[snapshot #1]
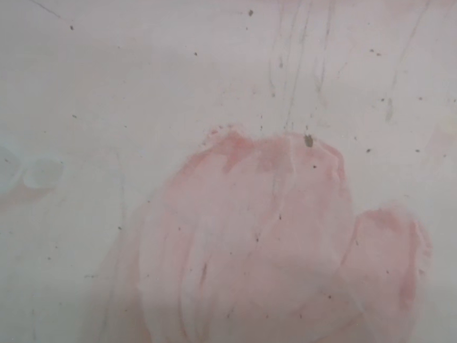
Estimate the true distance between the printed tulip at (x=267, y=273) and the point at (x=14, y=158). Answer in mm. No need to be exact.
119 millimeters.

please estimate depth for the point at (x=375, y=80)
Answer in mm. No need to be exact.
176 millimeters.

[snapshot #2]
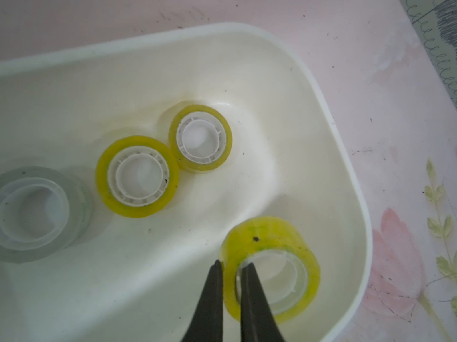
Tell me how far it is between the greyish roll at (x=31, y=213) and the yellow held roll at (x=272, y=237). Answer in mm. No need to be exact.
141 millimeters.

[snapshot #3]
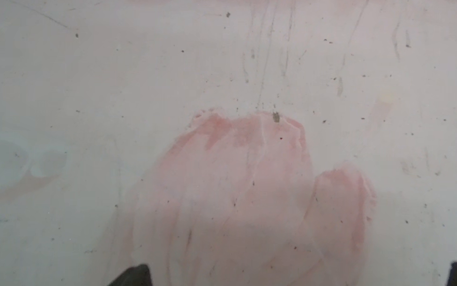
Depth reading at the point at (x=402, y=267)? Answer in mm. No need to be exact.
134 millimeters.

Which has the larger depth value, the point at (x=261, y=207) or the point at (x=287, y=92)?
The point at (x=287, y=92).

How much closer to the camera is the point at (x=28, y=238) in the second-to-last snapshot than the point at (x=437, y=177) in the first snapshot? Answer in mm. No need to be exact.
37 millimeters.

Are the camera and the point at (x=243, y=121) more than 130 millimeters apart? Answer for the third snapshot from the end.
Yes.

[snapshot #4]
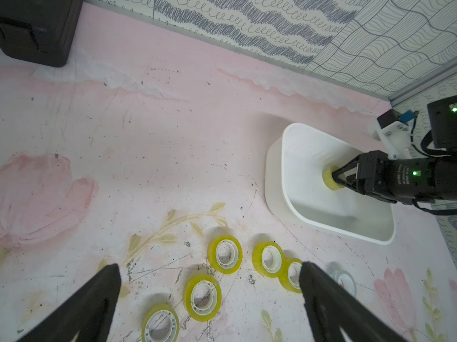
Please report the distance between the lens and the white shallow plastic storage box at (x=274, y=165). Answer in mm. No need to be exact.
329 millimeters.

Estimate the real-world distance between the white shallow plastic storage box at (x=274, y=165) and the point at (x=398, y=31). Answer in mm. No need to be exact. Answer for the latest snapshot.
466 millimeters.

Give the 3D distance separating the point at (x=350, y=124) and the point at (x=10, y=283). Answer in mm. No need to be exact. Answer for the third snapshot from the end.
293 millimeters.

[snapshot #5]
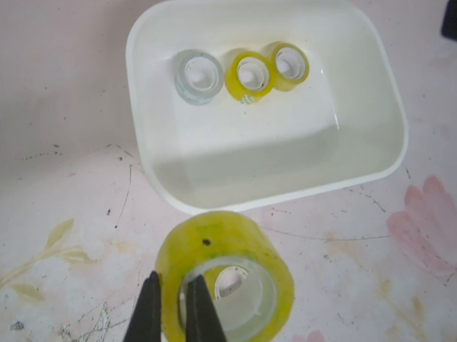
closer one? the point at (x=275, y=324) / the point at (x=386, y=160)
The point at (x=275, y=324).

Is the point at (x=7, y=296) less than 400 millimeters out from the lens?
Yes.

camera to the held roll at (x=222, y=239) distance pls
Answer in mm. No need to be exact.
97 millimeters.

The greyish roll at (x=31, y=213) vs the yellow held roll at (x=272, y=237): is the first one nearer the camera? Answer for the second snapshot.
No.

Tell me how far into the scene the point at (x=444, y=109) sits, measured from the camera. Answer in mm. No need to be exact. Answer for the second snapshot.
266 millimeters.

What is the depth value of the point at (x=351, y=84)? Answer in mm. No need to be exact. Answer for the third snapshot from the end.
180 millimeters.

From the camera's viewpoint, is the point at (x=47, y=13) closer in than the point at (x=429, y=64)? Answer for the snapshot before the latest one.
Yes.

